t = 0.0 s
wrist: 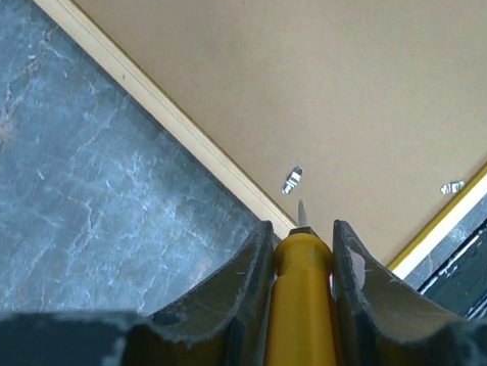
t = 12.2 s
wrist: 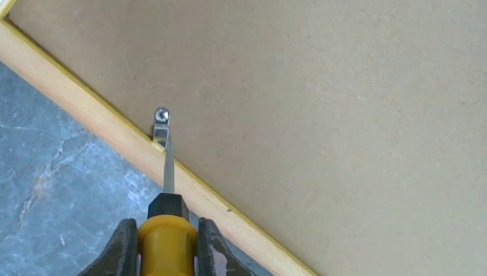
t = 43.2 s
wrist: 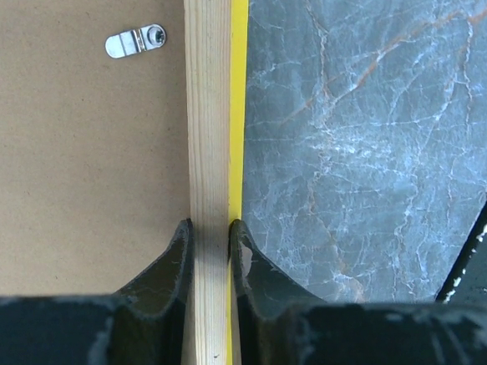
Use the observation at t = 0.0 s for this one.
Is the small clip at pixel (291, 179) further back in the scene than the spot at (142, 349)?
yes
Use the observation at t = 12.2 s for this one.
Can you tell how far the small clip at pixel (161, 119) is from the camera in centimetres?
23.9
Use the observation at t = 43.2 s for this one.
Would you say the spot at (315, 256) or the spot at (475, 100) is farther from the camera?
spot at (315, 256)
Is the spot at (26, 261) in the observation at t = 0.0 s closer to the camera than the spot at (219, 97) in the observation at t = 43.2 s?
no
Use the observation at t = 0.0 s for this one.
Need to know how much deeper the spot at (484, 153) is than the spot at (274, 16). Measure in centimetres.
5.1
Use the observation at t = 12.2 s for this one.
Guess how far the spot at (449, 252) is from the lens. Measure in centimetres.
30.1
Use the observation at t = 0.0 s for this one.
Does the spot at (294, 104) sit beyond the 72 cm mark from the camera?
no
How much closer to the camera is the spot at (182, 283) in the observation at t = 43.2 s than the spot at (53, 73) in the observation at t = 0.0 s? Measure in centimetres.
22.8
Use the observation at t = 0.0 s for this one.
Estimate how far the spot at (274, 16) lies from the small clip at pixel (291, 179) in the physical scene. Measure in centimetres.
12.1
